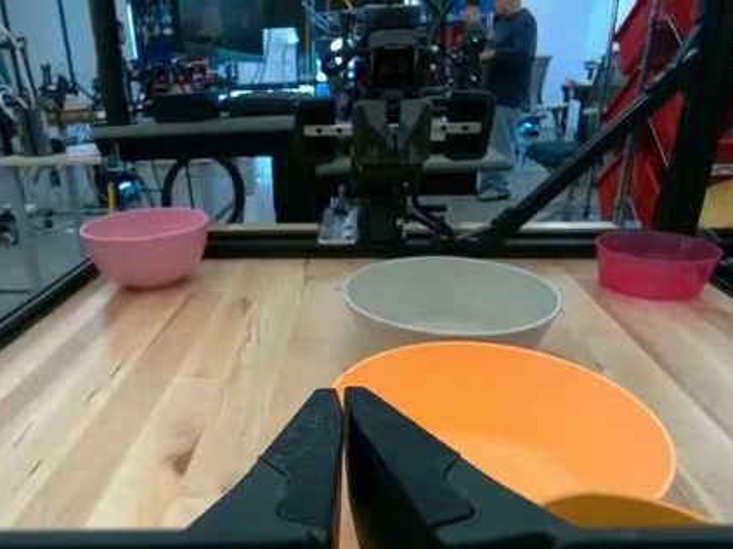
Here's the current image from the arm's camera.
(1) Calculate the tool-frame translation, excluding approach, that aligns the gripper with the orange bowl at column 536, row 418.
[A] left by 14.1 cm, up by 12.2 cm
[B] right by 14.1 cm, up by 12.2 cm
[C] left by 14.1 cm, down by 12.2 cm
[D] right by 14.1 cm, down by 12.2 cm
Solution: [D]
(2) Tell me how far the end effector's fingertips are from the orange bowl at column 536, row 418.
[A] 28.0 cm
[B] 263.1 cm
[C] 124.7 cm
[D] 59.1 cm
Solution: [A]
